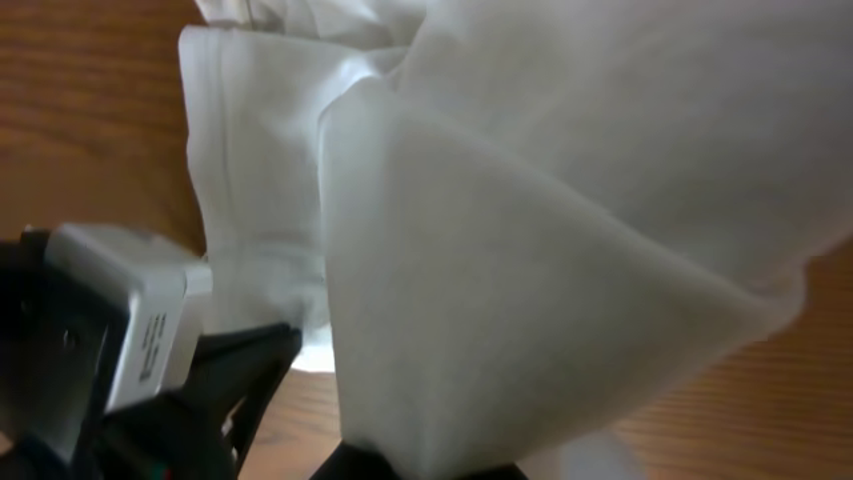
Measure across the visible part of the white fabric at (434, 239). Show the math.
True size ≈ 32.3 cm
Endpoints: (208, 239), (840, 239)
Size in the image = 840 − 208 = 632 px
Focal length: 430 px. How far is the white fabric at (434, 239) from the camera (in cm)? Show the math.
Distance from the camera = focal length × true size ÷ size in the image = 430 × 32.3 ÷ 632 = 22.0 cm
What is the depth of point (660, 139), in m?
0.208
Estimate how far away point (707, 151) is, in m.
0.207
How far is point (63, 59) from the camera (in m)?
0.252
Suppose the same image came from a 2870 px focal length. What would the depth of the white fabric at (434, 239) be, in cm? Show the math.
Distance from the camera = focal length × true size ÷ size in the image = 2870 × 32.3 ÷ 632 = 146.7 cm
